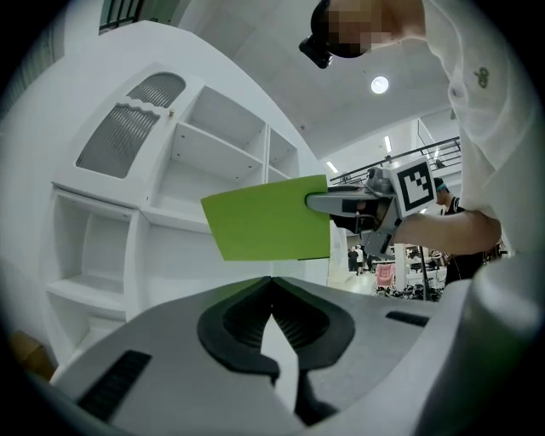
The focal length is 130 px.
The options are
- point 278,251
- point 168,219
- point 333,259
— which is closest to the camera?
point 278,251

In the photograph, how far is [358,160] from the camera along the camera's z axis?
13.967 ft

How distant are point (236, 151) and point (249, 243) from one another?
40.4 centimetres

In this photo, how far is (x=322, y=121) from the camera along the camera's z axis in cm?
376.8

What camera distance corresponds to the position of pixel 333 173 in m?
4.937

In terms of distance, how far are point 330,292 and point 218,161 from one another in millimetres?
621

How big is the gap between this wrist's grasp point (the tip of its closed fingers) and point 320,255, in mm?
158

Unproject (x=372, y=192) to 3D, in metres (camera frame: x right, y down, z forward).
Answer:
(0.143, -0.035, 0.155)

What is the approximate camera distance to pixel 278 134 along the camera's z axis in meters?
0.705

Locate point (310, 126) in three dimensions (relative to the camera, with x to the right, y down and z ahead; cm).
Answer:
(136.2, -325.3, 397.7)

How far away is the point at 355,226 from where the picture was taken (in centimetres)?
19.1

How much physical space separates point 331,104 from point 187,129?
4.729 m

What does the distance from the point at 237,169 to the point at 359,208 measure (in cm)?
57.6

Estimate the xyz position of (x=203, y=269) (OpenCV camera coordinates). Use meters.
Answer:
(-0.313, 0.242, 0.524)

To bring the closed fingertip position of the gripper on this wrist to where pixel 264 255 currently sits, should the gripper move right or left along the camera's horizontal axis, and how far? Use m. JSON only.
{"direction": "left", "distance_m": 0.025}

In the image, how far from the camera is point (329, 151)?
392.2cm

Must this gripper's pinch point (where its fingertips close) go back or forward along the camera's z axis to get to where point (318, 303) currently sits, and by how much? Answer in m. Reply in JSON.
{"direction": "back", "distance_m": 0.046}

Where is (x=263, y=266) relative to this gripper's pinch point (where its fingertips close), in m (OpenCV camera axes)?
(-0.062, 0.246, 0.641)

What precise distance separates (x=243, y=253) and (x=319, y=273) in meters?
1.126

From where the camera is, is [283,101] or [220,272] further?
[283,101]

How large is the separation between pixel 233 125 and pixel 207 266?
785 millimetres

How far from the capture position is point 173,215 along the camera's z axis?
11.94 inches

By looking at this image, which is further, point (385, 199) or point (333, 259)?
point (333, 259)

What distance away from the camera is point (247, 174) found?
2.115ft

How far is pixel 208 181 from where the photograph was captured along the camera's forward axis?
23.69 inches

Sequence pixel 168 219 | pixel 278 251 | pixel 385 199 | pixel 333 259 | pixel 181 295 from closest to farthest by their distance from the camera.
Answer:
pixel 385 199
pixel 278 251
pixel 168 219
pixel 181 295
pixel 333 259

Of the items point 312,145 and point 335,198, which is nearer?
point 335,198
